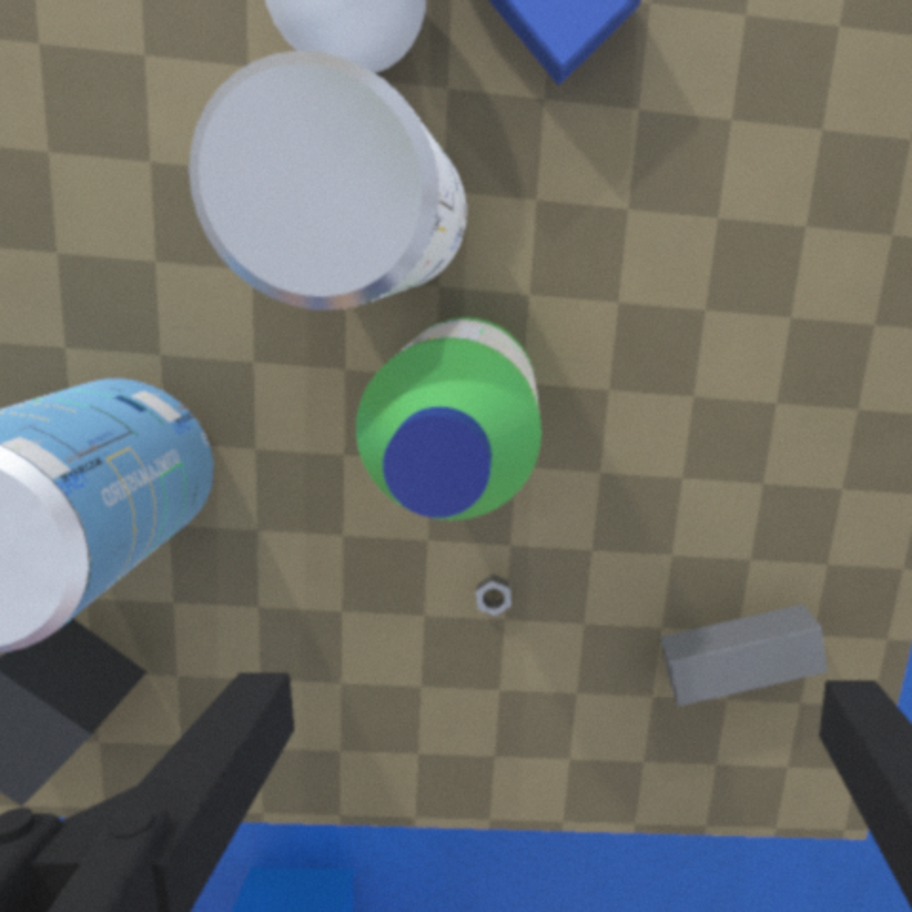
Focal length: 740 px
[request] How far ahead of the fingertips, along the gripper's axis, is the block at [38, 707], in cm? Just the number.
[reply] 15.6
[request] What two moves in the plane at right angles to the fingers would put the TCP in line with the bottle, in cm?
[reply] 3.0 left and 3.4 up
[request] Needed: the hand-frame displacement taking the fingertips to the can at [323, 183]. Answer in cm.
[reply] 6.2 left, 9.7 up and 9.1 forward
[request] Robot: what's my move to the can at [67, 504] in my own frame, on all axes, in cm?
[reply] 15.4 left, 0.4 up and 10.2 forward
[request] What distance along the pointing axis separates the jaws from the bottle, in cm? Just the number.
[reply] 8.3
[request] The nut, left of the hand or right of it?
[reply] left
